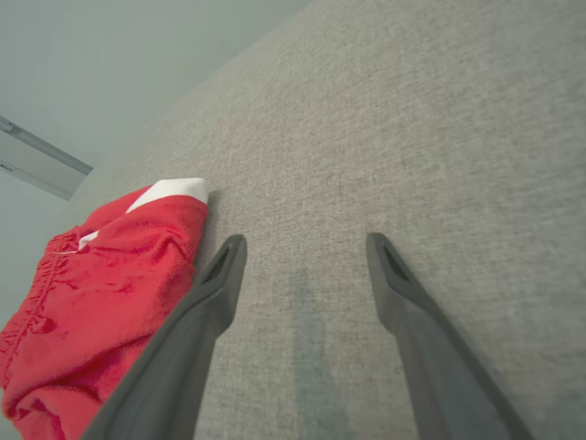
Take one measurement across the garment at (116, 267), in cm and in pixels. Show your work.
True size ≈ 16.4 cm
Endpoints: (6, 417), (183, 179)
Size in pixels = √((183 − 6)² + (417 − 179)²) = 297 px
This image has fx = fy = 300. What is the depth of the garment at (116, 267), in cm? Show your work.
Depth = focal length × true size / size in pixels = 300 × 16.4 / 297 = 16.6 cm
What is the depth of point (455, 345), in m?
0.066
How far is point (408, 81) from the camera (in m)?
0.130
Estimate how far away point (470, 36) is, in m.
0.121
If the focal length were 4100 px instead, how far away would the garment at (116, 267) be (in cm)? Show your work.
Depth = focal length × true size / size in pixels = 4100 × 16.4 / 297 = 226.4 cm
